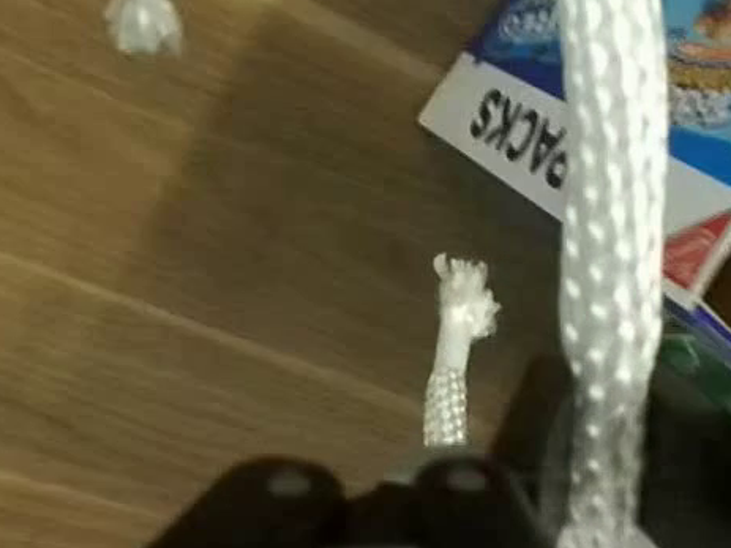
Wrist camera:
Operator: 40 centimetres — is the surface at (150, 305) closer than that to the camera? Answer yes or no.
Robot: No
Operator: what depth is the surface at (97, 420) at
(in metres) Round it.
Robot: About 0.58 metres
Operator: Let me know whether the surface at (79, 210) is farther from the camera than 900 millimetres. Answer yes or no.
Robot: No
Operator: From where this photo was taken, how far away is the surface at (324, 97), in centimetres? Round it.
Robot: About 54 centimetres
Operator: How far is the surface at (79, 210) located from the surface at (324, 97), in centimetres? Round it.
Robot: About 12 centimetres
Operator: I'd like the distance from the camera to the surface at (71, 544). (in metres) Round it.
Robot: About 0.60 metres
